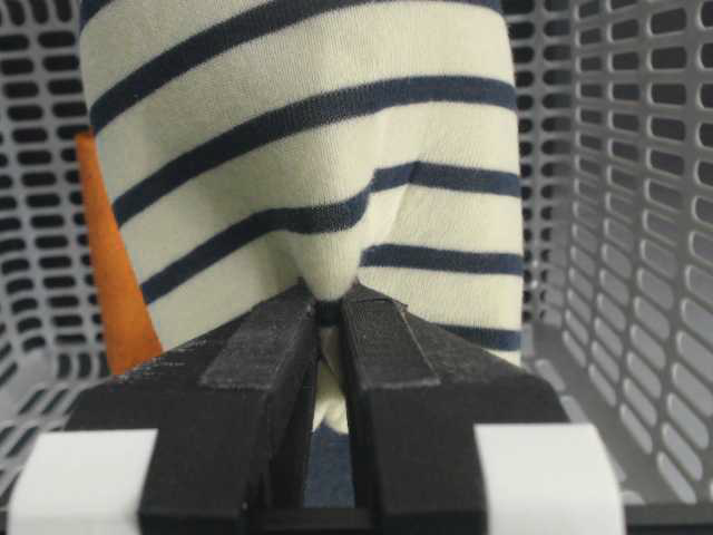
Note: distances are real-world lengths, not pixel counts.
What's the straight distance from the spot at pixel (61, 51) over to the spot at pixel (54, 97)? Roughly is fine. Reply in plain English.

About 2 centimeters.

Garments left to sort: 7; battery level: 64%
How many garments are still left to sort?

There are 7 garments left to sort.

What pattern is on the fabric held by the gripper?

Dark navy stripes on cream

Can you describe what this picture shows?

A black gripper with white parts is pinching a cream and navy striped cloth above a grey plastic basket with holes in its sides, with something orange behind the cloth.

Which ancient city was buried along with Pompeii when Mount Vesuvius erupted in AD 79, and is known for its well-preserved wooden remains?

Herculaneum

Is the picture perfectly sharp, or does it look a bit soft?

It looks a bit soft, with the background slightly blurry.

